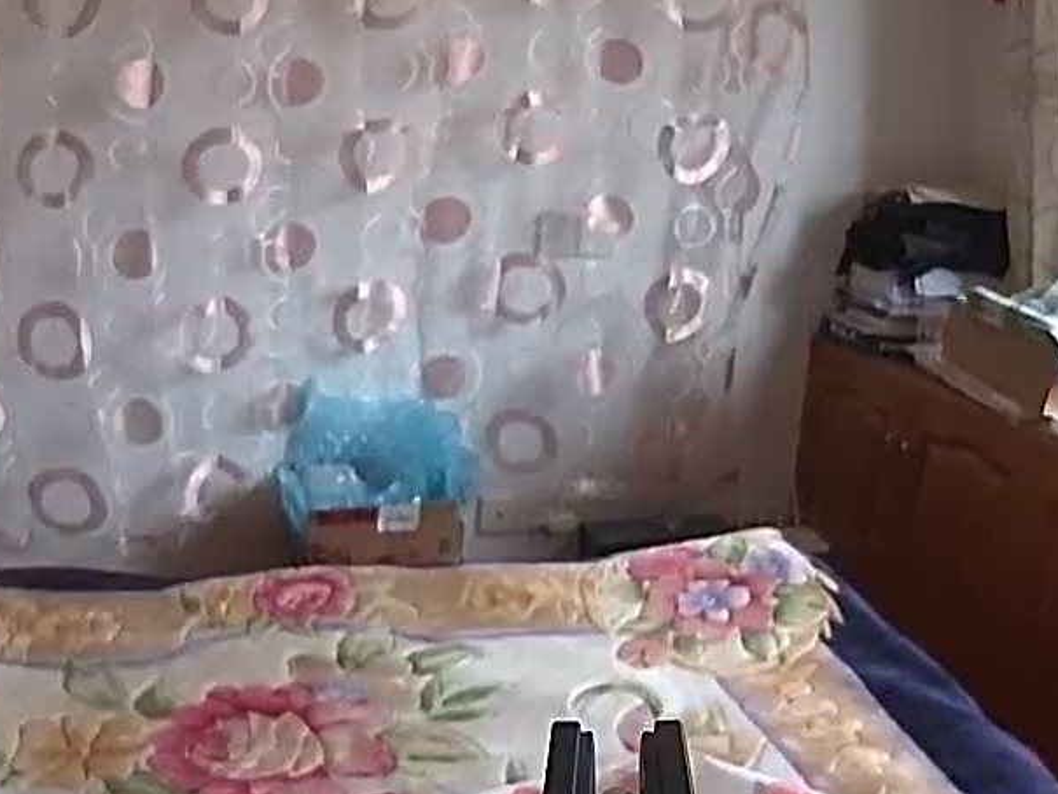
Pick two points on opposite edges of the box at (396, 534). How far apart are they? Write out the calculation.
Real span: about 29.5 cm
Edges: (305, 534), (464, 534)
Span in pixels = 464 - 305 = 159 px
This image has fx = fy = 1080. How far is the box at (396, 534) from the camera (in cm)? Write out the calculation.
Distance = focal length * real span / span in pixels = 1080 * 29.5 / 159 = 200.4 cm
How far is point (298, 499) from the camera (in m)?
1.986
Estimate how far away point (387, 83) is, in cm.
189.5
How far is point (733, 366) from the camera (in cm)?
233.6
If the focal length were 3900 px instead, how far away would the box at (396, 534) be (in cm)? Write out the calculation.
Distance = focal length * real span / span in pixels = 3900 * 29.5 / 159 = 723.6 cm
